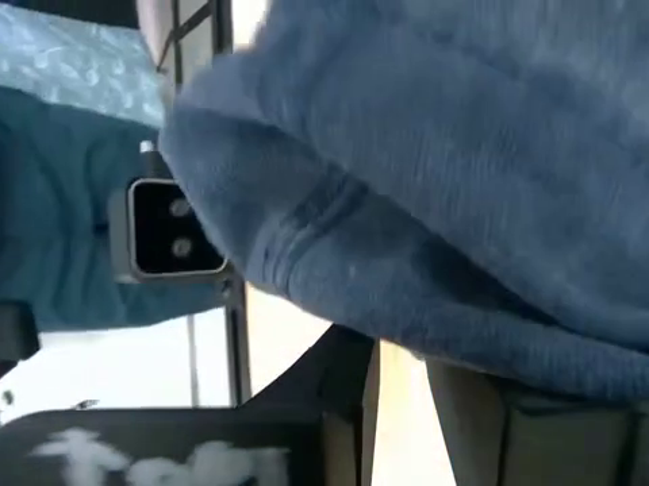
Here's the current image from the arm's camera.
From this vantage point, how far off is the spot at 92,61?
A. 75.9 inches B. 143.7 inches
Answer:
A
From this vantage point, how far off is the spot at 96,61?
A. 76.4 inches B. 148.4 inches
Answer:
A
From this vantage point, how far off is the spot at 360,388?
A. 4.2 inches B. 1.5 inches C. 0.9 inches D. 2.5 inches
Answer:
D
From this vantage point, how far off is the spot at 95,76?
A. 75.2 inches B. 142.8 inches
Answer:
A
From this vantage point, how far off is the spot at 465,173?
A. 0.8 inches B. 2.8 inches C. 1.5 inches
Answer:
B
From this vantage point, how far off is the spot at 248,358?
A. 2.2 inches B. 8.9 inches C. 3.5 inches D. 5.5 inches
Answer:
B
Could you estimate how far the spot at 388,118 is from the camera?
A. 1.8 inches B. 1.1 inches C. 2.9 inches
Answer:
C
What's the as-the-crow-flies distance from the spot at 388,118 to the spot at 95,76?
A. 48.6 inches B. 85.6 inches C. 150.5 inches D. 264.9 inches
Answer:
B
